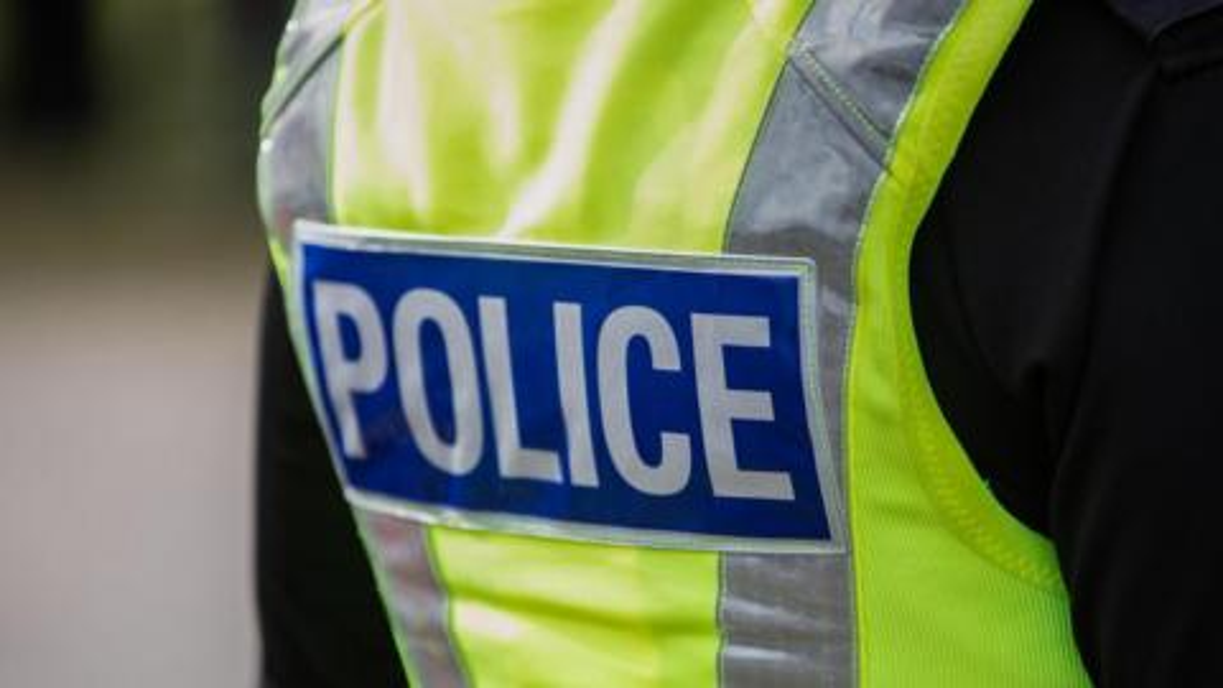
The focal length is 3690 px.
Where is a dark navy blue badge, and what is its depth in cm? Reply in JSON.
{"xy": [572, 388], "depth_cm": 159.9}
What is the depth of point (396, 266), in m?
1.650
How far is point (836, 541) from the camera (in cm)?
153.8
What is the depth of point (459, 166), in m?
1.630
